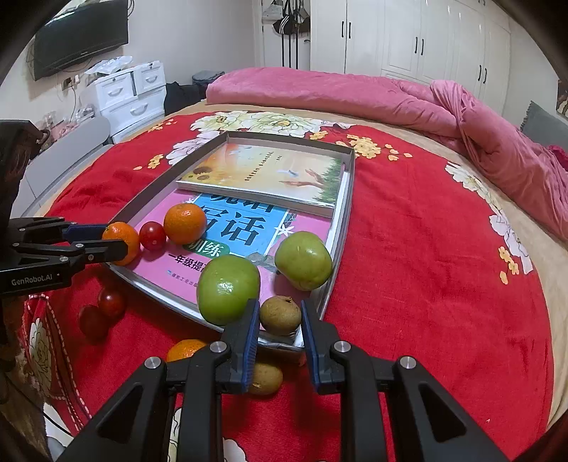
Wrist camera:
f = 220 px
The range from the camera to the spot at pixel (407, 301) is 15.5 centimetres.
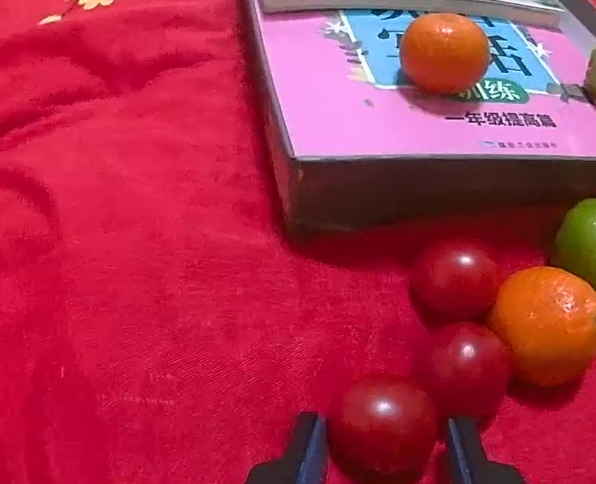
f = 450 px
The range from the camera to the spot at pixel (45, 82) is 20.2 centimetres.
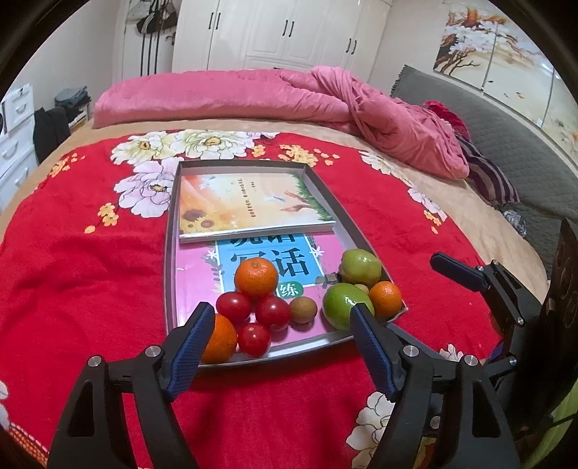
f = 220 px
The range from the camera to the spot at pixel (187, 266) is 21.7 centimetres.
